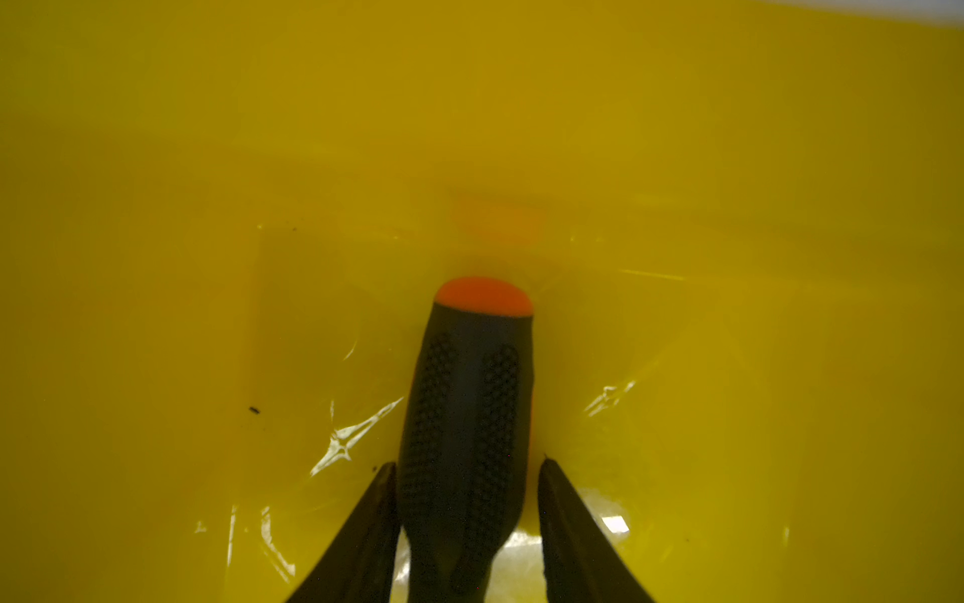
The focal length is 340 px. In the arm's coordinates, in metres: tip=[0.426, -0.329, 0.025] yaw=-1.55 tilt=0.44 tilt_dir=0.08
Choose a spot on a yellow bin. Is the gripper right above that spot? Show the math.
Yellow bin: at (721, 428)
Spot straight below the gripper: (468, 486)
Offset right in the image: about 0.067 m
Offset up in the image: about 0.017 m
Image right, in the arm's axes = (cos(yaw), sin(yaw)) = (cos(-1.55), sin(-1.55)) = (0.021, -1.000)
Image up, in the arm's axes = (-sin(yaw), cos(yaw)) = (1.000, 0.021)
Move = offset right * image right + offset up * image up = 0.067 * (0.021, -1.000) + 0.017 * (1.000, 0.021) = (0.018, -0.067) m
New position = tip + move = (0.426, -0.329) + (0.018, -0.067) = (0.444, -0.396) m
Distance to move = sqrt(0.018^2 + (-0.067)^2) = 0.069 m
Lined up (within 0.02 m)? 0.069 >= 0.02, so no
